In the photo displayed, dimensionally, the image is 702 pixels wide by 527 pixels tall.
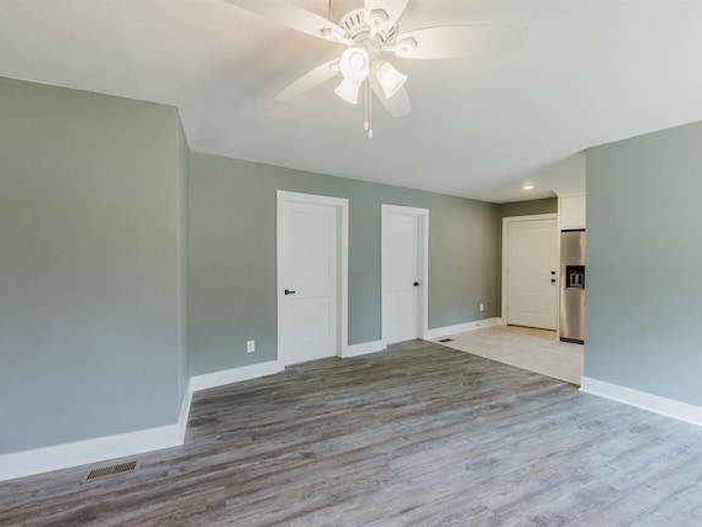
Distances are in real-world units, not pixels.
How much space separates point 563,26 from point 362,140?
163 cm

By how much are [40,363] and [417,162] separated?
11.8 feet

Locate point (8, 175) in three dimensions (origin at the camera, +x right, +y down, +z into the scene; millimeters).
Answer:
(-2051, -523, 1831)

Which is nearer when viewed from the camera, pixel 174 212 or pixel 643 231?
pixel 174 212

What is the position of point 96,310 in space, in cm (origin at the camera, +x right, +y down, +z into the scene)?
(-166, 31, 202)

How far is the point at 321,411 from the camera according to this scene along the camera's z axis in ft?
8.97

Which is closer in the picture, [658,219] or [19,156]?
[19,156]

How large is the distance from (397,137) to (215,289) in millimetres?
2330

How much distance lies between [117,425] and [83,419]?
200mm

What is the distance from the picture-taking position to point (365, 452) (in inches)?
84.9

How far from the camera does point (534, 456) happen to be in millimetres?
2137

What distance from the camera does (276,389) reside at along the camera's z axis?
3161 mm

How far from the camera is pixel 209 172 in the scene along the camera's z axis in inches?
126

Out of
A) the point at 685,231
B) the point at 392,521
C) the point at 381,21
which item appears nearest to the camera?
the point at 381,21

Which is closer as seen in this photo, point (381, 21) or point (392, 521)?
point (381, 21)

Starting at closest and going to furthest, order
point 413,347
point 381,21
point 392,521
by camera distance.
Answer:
1. point 381,21
2. point 392,521
3. point 413,347

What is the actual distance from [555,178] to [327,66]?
3940mm

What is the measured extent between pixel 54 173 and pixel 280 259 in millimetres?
2070

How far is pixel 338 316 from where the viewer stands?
4.24 m

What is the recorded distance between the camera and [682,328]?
262 cm

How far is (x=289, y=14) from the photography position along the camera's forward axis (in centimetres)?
108

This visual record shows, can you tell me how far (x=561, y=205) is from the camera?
5.02 meters

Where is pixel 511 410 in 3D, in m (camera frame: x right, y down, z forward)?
(1.38, 1.27, 2.76)
